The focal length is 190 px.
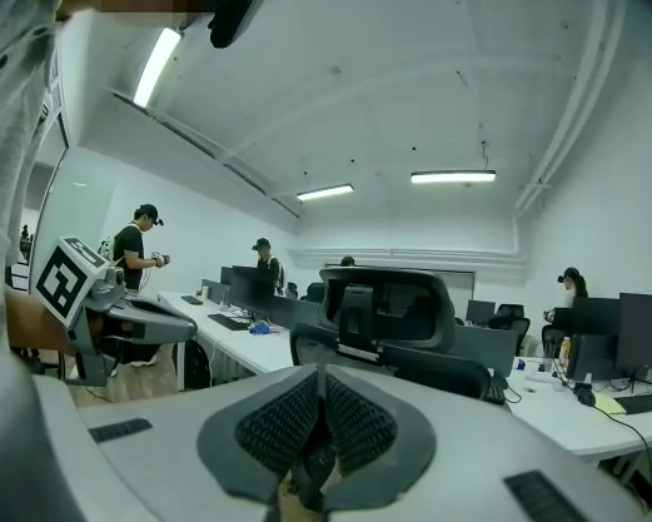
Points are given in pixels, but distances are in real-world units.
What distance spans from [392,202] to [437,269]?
176.5 cm

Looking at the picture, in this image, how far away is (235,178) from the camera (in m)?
3.725

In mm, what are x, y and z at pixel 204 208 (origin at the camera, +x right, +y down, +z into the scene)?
(-2294, -1021, 3163)

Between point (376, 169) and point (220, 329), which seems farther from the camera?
point (376, 169)

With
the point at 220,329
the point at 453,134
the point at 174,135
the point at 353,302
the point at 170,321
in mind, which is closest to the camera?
the point at 170,321

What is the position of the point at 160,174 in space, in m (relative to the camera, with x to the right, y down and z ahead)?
(-2.789, -1.510, 2.443)

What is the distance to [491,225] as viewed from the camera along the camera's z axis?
2.932m

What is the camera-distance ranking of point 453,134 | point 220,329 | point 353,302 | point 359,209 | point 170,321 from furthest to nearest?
1. point 359,209
2. point 453,134
3. point 220,329
4. point 353,302
5. point 170,321

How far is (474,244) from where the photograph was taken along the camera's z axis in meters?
3.079

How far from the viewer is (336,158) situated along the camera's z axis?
10.657 feet

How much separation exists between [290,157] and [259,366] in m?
3.598

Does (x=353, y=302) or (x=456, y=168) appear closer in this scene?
(x=353, y=302)

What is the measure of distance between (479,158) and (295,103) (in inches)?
115.53

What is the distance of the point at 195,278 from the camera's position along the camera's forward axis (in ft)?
9.817

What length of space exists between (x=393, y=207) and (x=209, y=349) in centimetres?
418.8

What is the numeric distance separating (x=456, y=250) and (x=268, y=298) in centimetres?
332.7

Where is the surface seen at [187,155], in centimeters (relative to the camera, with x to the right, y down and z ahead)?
(-257.3, -200.2, 280.9)

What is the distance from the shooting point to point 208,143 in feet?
9.826

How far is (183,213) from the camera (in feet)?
9.253

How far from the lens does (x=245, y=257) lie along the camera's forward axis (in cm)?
390.8

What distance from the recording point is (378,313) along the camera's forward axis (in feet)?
1.214

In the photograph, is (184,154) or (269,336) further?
(184,154)

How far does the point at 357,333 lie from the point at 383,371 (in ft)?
0.349
